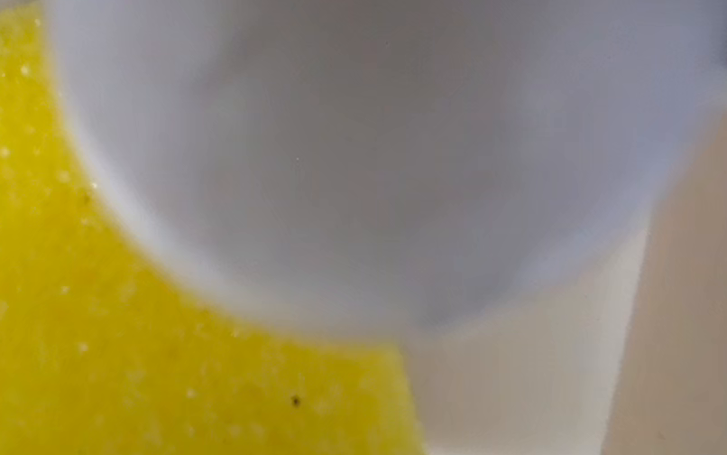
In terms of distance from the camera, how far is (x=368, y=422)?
0.282 ft

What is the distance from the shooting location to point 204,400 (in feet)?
0.258

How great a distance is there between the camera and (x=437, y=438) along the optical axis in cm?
13.9

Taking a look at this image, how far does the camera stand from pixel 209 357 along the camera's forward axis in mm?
78

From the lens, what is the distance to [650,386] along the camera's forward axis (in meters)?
0.142

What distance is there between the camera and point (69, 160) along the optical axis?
2.79 inches

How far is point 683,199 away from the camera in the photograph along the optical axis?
5.63 inches

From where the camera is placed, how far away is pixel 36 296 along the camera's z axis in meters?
0.071

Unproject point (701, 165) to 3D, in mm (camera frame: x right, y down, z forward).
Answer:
(62, -12, 141)

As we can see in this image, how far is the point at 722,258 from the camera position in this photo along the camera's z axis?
13.3 centimetres
